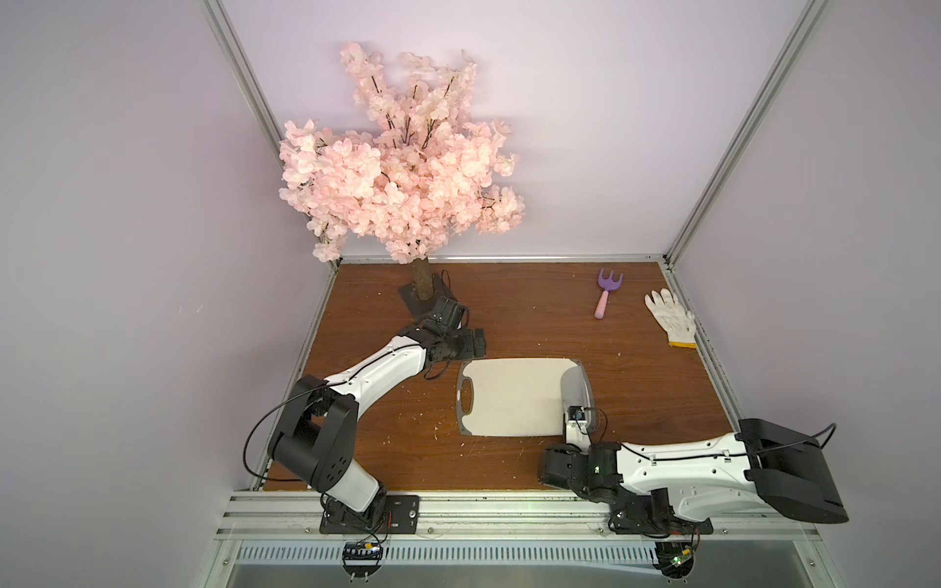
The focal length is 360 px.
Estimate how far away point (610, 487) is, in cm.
54.8
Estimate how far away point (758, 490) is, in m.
0.42
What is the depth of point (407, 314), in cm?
110.5
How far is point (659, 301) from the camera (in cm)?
111.5
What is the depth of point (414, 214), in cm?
74.8
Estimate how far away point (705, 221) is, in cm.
108.6
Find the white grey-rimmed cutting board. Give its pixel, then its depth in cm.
(515, 398), 91.8 cm
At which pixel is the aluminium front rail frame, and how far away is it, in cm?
(505, 517), 76.3 cm
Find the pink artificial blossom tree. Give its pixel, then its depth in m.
(406, 180), 0.736 m
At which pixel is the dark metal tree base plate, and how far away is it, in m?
(420, 308), 1.106 m
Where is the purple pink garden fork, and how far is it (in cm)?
(610, 283), 115.1 cm
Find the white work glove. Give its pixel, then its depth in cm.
(679, 325), 105.3 cm
